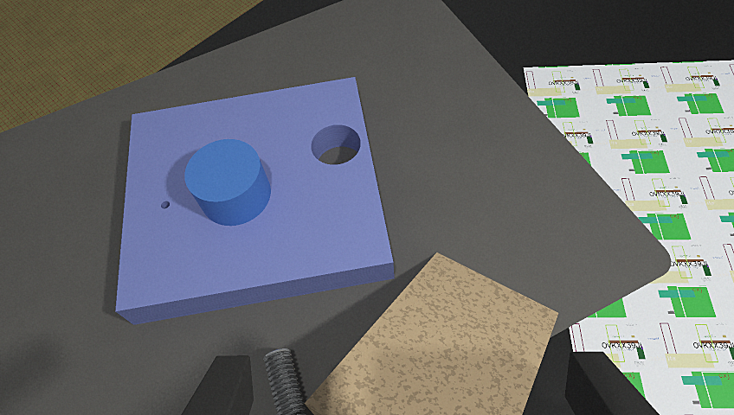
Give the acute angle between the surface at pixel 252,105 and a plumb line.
90 deg.
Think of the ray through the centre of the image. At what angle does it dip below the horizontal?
59 deg.
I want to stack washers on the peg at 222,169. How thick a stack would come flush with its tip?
29 mm.
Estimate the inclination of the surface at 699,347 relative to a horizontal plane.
0 deg.
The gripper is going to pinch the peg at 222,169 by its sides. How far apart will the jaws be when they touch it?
46 mm.
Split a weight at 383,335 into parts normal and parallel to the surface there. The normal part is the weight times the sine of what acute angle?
57 deg.
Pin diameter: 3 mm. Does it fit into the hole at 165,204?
Yes.
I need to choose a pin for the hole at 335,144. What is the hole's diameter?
34 mm.
